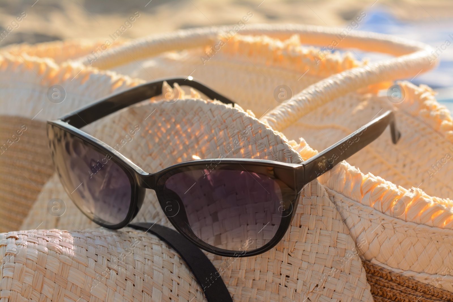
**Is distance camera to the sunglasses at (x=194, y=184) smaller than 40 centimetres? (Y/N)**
Y

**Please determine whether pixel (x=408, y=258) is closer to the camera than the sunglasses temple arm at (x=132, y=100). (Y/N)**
Y

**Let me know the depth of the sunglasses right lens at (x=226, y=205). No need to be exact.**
Somewhere near 20 centimetres.

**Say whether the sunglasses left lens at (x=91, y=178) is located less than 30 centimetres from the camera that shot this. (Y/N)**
Y

